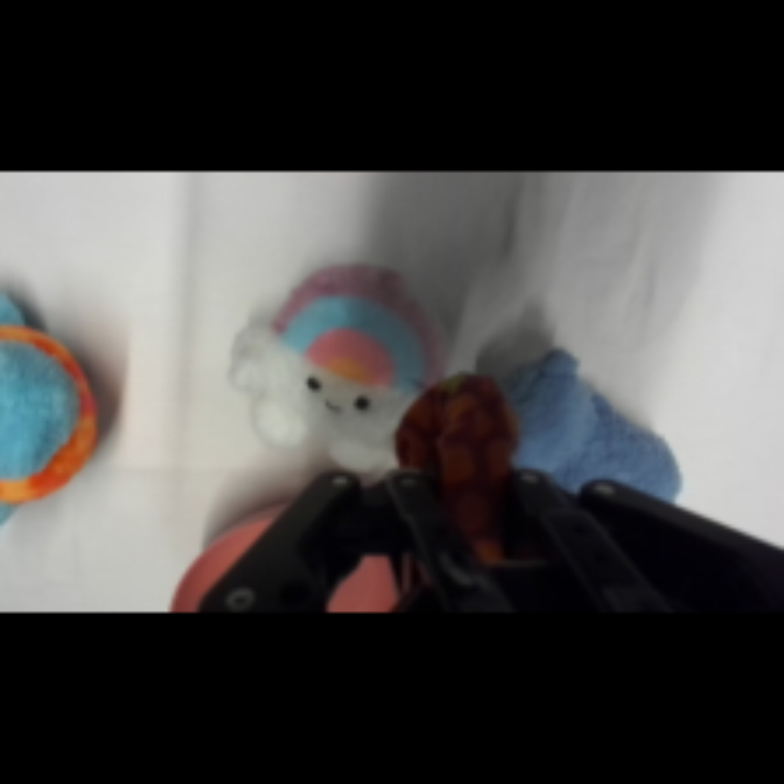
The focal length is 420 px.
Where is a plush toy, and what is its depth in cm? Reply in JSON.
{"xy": [348, 355], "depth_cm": 23.8}
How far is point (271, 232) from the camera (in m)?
0.277
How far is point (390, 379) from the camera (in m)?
0.245
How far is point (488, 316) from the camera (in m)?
0.294
